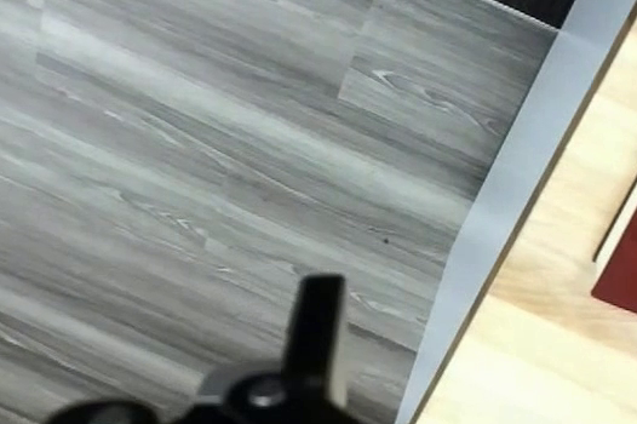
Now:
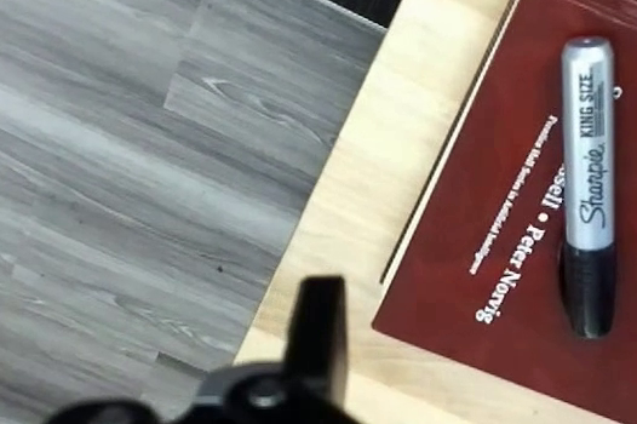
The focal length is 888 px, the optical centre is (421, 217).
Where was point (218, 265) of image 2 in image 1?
[384, 238]
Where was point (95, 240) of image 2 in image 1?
[276, 216]
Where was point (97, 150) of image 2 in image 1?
[279, 137]
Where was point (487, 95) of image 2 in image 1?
out of view
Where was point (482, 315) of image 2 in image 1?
out of view
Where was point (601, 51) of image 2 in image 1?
out of view
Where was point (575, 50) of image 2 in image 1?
out of view
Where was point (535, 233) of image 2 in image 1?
out of view
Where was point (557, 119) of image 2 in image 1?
out of view
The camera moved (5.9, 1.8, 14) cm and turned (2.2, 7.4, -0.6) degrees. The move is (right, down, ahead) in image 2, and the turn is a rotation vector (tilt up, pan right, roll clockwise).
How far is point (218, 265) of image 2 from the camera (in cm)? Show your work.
Same point in image 1: (384, 238)
Lens distortion: small
Without the rotation = (384, 238) rotated by (-2.2, -7.4, 0.6) degrees = (267, 272)
Shift in x = 267 − 218 = 49 px
Pixels from centre = 267 − 421 = -154 px
Depth = (focal length × move right − pixels from centre × move ahead) / shift = (888 × 5.9 − (-154) × 14) / 49 = (5239.2 − (-2156)) / 49 = 7395.2 / 49 = 150.9 cm
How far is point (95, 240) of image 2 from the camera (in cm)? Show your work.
Same point in image 1: (276, 216)
Lens distortion: small
Without the rotation = (276, 216) rotated by (-2.2, -7.4, 0.6) degrees = (155, 248)
Shift in x = 155 − 95 = 60 px
Pixels from centre = 155 − 421 = -266 px
Depth = (focal length × move right − pixels from centre × move ahead) / shift = (888 × 5.9 − (-266) × 14) / 60 = (5239.2 − (-3724)) / 60 = 8963.2 / 60 = 149.4 cm
